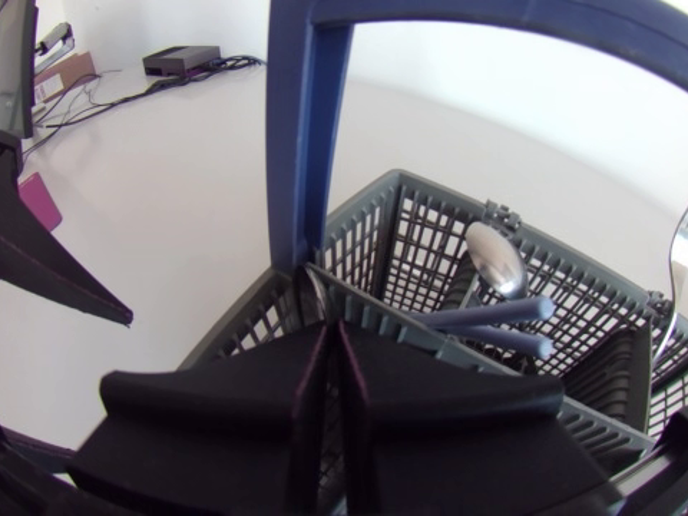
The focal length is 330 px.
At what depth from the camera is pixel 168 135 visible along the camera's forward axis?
1.410 ft

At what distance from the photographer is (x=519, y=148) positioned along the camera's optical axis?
1.416 ft

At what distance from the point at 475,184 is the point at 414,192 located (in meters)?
0.239

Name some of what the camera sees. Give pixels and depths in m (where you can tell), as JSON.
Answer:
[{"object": "fork", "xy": [687, 235]}, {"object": "spoon", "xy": [493, 258], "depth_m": 0.123}]

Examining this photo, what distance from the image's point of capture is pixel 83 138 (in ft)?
1.486

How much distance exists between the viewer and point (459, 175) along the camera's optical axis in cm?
36.5

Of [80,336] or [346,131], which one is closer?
[80,336]

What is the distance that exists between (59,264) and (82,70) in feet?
6.629

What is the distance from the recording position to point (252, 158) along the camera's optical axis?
37.7cm

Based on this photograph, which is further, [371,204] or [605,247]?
[605,247]

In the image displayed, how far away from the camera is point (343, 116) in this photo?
461 mm

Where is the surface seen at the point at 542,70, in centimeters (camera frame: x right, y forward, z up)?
(32.1, 38.6, 29.3)

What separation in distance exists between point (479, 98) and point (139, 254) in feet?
1.822

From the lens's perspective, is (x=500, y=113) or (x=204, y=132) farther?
(x=500, y=113)

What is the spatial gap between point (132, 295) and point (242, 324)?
0.200 m

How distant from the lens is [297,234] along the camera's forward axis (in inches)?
3.89

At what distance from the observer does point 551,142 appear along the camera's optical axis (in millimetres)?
454

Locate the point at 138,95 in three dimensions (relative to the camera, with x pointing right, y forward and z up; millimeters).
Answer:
(-471, 568, 367)
